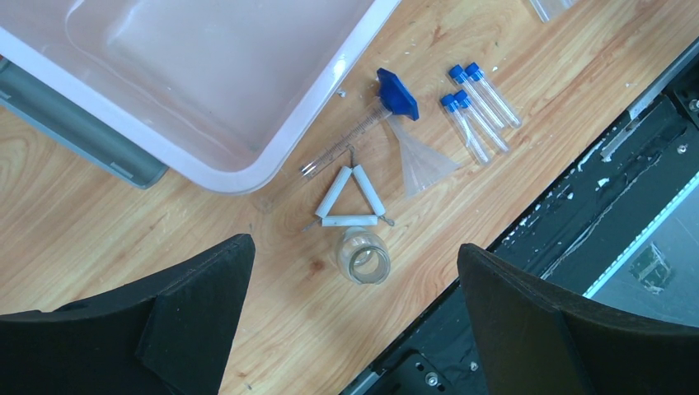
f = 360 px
Q1. Could you figure out which of the spot at pixel 683,302 and the spot at pixel 81,170 is farther away?
[A] the spot at pixel 683,302 [B] the spot at pixel 81,170
A1. A

Q2. Estimate how far from the lens the spot at pixel 227,151 is.
[A] 16.3 cm [B] 9.1 cm [C] 5.1 cm [D] 29.1 cm
A2. D

Q3. nearer the camera? the spot at pixel 189,131 or the spot at pixel 158,238
[A] the spot at pixel 158,238 [B] the spot at pixel 189,131
A3. B

Q4. How far from the spot at pixel 81,170 is the spot at pixel 627,41?
[A] 113.2 cm [B] 57.7 cm [C] 29.4 cm [D] 15.0 cm
A4. B

